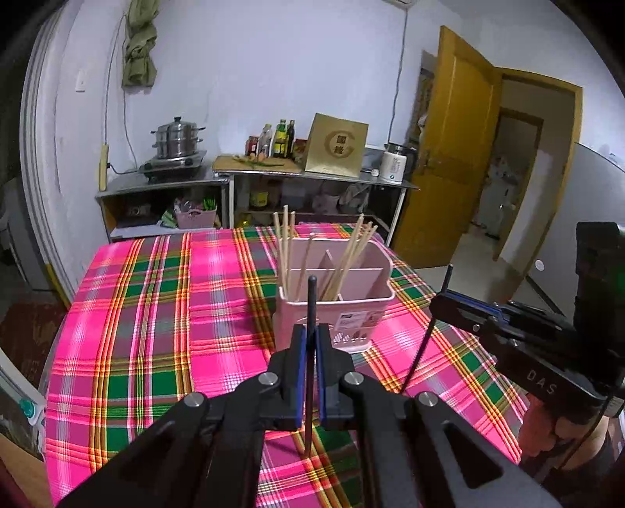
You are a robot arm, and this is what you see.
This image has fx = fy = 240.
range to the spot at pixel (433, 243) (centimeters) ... 181.0
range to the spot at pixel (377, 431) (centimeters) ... 5.4
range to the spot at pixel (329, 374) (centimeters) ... 8.2
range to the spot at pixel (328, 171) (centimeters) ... 119.1
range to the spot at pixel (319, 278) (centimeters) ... 30.9
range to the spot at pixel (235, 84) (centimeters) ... 109.9
